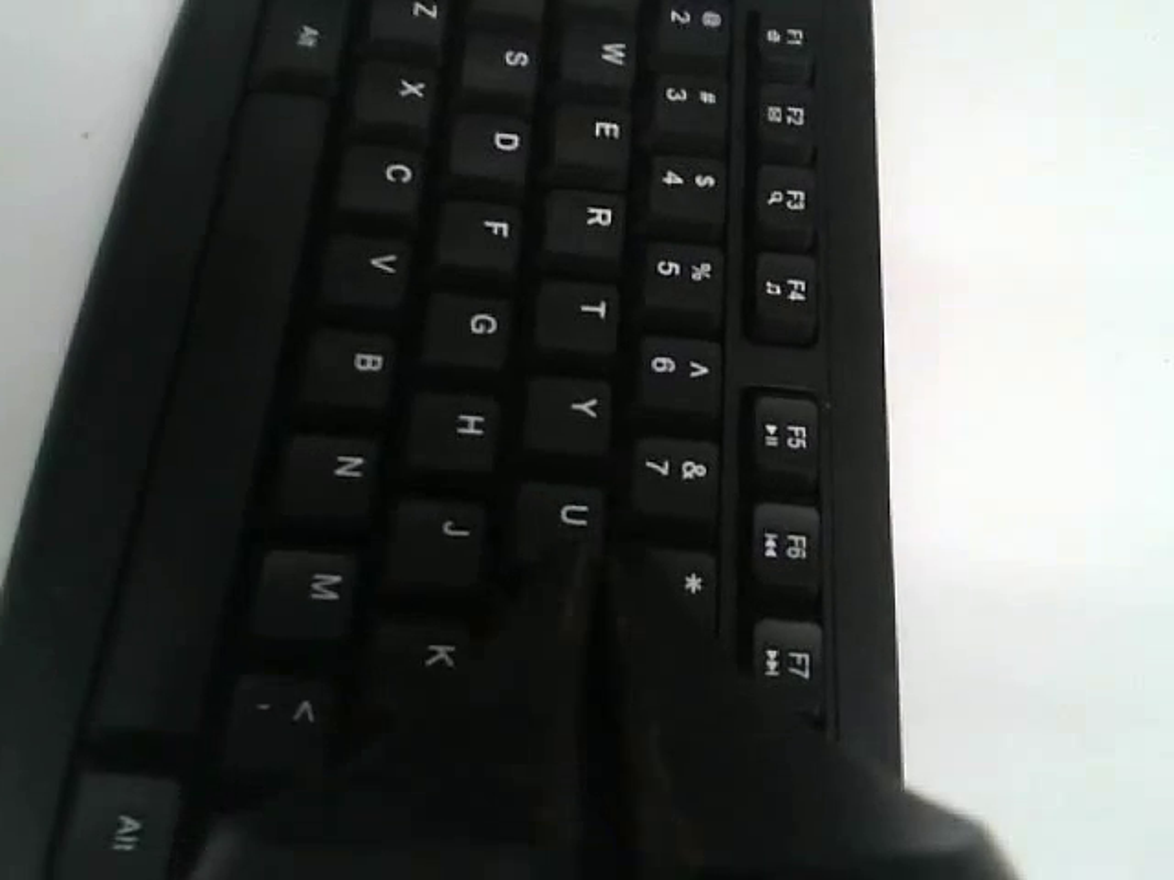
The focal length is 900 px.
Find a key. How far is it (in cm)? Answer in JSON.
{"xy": [303, 604], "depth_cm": 13.8}
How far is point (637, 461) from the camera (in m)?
0.151
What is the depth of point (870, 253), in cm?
17.2
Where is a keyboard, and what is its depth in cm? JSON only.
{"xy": [474, 288], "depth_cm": 16.2}
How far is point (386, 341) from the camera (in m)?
0.155
